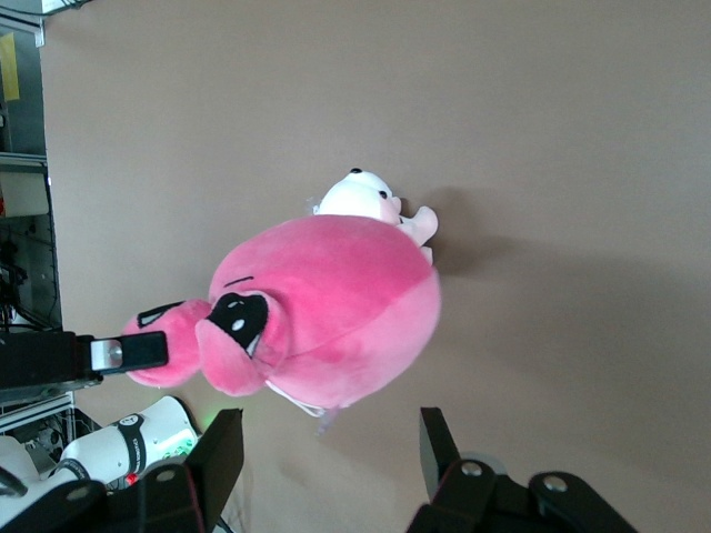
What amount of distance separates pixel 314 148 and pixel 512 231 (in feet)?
1.151

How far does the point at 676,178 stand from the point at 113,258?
4.099 feet

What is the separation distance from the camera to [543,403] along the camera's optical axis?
0.548m

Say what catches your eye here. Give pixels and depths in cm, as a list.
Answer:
- blob (333, 310): 18.7 cm

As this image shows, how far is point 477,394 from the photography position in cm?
60.1

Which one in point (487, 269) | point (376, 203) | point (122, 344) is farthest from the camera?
point (487, 269)

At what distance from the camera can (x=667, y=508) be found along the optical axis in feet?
1.583

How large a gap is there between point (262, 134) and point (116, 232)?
0.630m

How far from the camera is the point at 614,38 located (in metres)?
0.454

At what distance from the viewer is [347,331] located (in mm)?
188

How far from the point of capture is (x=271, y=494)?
2.962 ft

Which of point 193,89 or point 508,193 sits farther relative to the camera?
point 193,89

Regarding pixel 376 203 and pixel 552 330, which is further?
pixel 552 330

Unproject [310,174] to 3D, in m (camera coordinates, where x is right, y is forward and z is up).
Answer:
(-0.081, 0.726, 0.158)

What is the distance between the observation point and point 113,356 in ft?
0.568

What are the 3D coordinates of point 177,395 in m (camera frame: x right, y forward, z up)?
(-0.457, 1.079, -0.322)

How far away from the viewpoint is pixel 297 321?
0.606 feet

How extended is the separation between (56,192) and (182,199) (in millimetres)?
705
